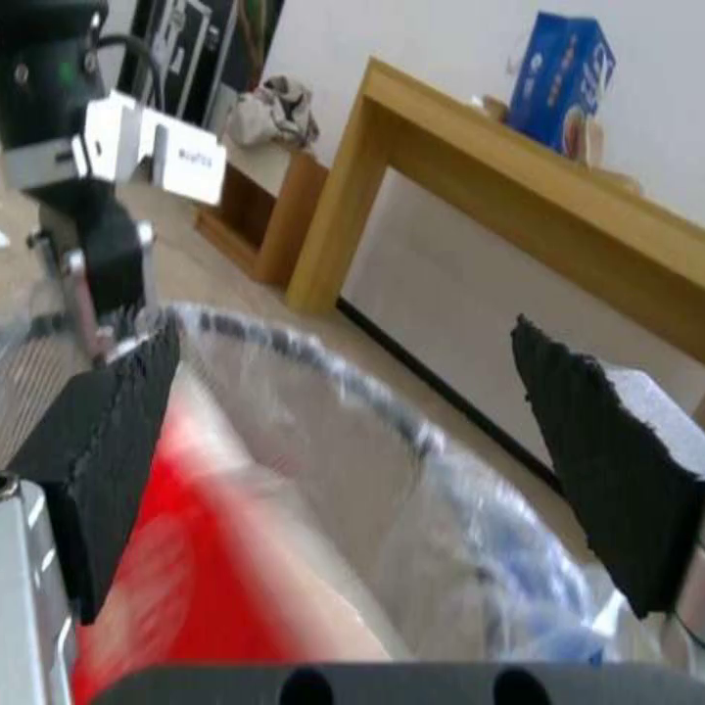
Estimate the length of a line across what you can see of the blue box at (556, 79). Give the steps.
True span ≈ 22.5 cm
Edges: (521, 68), (601, 95)
Apparent span = √((601 - 521)² + (95 - 68)²) = 84 px
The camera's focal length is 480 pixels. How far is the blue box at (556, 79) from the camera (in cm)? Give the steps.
Depth = focal length · true span / apparent span = 480 · 22.5 / 84 = 128.6 cm
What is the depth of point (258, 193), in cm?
194.2
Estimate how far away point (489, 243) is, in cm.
163.7
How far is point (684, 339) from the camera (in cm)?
122.9
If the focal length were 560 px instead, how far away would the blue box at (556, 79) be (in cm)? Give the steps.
Depth = focal length · true span / apparent span = 560 · 22.5 / 84 = 150.0 cm
